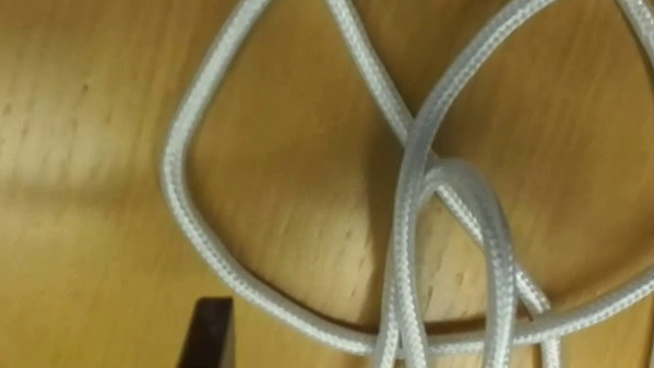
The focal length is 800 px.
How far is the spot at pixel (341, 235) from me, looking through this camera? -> 0.221 m
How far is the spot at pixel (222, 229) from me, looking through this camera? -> 0.216 m
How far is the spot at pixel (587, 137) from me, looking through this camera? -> 0.225 m
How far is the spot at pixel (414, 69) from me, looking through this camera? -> 0.215 m
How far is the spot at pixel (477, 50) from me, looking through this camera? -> 0.211 m
